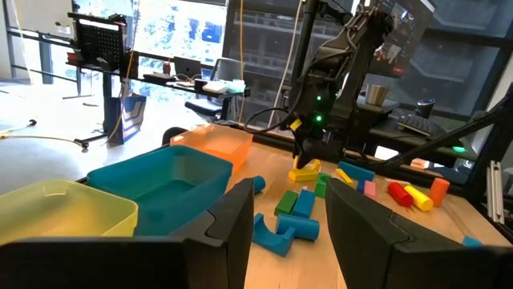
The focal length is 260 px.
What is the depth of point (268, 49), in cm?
333.3
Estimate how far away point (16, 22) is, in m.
3.137
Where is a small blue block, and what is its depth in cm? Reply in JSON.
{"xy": [357, 172], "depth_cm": 64.5}
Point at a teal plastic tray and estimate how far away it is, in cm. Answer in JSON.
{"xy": [173, 179], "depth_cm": 48.1}
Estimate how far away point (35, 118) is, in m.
2.864
